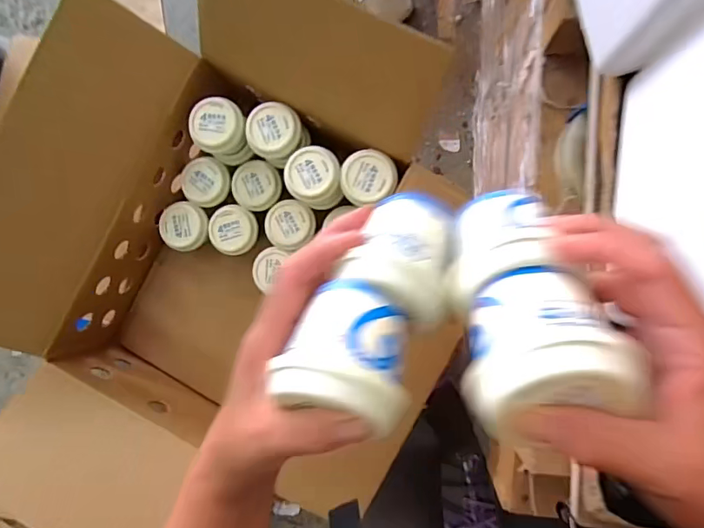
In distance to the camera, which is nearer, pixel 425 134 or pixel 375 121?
pixel 375 121

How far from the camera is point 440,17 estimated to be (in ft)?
4.116

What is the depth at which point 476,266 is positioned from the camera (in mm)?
261

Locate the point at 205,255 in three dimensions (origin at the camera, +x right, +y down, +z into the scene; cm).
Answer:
(-23.1, -1.3, 77.8)

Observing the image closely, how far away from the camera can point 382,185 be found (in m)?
0.615

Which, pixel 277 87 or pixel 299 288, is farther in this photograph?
pixel 277 87

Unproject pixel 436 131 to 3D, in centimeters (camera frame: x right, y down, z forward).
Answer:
(21.3, -33.3, 123.9)

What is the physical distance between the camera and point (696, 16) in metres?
0.328

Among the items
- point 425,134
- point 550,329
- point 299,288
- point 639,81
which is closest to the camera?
point 550,329

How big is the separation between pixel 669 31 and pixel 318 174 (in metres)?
0.384

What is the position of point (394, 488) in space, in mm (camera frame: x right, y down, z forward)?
(68, 364, 800)

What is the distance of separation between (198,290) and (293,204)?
0.229 metres

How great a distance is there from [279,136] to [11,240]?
0.364m

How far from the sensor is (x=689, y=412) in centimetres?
20.4

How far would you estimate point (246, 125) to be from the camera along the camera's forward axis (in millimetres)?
636

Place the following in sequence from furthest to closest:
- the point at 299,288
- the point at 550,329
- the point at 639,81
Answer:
1. the point at 639,81
2. the point at 299,288
3. the point at 550,329

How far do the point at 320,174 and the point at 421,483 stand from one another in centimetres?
55.3

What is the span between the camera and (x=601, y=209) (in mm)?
449

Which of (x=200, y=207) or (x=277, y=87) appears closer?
(x=277, y=87)

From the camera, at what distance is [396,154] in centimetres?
60.4

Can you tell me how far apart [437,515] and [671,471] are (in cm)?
75.3

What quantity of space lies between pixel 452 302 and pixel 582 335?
8.2cm

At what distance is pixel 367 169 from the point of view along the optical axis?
0.615 metres
